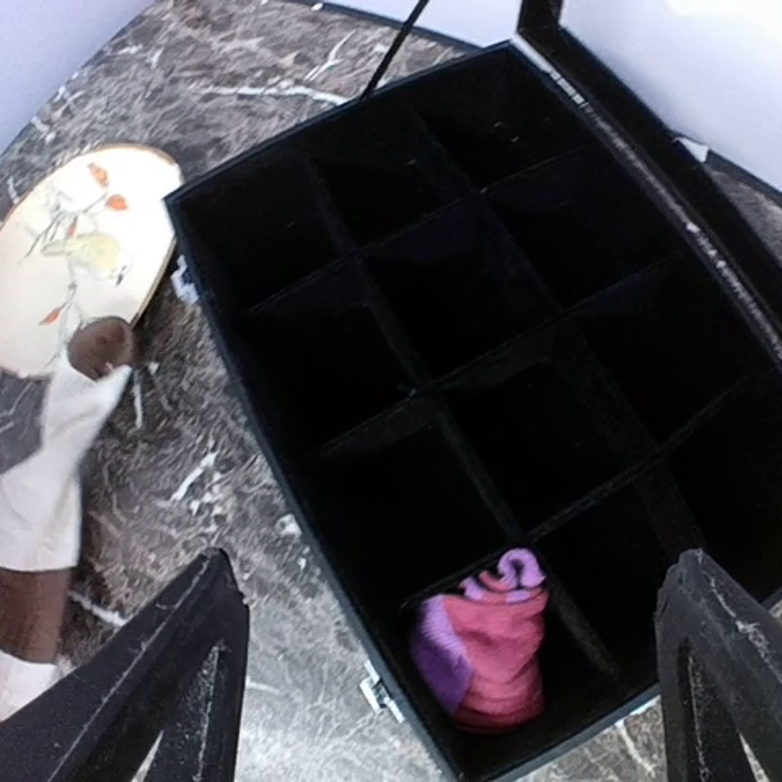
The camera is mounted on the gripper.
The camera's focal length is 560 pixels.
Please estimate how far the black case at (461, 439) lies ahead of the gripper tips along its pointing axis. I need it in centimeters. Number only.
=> 15.1
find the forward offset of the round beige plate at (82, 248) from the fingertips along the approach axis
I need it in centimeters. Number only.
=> 29.9
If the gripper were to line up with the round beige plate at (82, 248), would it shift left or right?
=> left
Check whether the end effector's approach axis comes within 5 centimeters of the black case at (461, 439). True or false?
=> false
